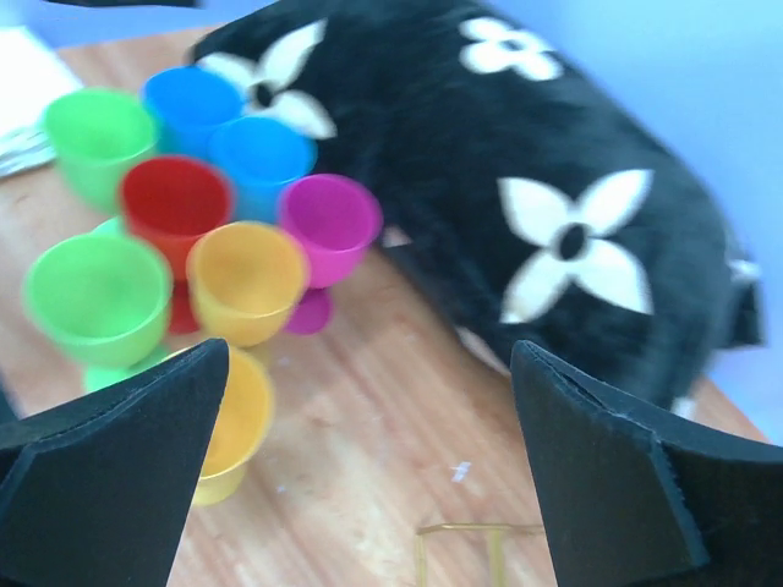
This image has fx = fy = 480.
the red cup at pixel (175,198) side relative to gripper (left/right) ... Left.
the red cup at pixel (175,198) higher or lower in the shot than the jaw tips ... Higher.
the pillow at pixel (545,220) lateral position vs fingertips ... 0.146 meters right.
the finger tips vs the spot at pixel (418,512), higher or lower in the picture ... Higher.
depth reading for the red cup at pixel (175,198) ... 0.410 meters.
